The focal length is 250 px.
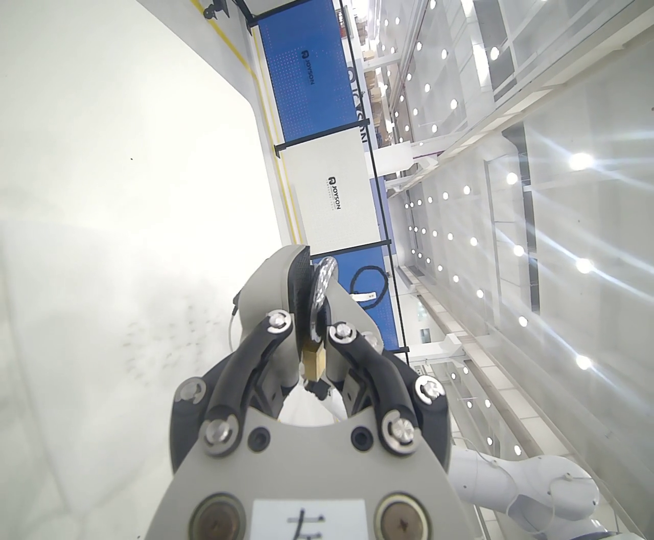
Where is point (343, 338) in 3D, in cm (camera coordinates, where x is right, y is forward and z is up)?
(1.0, 9.0, -2.5)

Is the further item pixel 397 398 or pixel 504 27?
pixel 504 27

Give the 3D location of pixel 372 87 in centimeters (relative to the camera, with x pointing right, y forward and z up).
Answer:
(126.9, 551.0, 423.2)

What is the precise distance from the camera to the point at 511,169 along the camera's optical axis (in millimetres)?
3494

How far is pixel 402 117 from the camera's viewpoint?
5640 millimetres

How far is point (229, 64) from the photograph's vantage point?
79.31 inches

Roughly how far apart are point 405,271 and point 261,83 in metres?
5.326

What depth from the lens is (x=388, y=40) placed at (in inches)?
196.71

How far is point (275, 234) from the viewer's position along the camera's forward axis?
0.610 m

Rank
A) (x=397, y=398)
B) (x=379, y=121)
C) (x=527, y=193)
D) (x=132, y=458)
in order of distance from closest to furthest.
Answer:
(x=397, y=398) < (x=132, y=458) < (x=527, y=193) < (x=379, y=121)

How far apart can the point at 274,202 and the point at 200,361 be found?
248.0 centimetres

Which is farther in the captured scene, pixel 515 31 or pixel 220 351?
pixel 515 31

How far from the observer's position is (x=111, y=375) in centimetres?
18.6

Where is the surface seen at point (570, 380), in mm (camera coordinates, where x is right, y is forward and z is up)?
(3605, 3187, -1570)

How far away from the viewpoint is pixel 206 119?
372mm

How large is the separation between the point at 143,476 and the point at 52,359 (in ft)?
0.433

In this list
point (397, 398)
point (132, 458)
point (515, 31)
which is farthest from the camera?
point (515, 31)

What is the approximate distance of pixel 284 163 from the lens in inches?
114.35

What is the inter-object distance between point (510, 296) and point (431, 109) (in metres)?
3.907

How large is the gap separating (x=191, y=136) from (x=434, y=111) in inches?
232.09

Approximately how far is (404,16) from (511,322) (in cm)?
613.3

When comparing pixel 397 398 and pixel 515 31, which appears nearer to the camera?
pixel 397 398

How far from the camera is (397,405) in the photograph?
0.065 meters
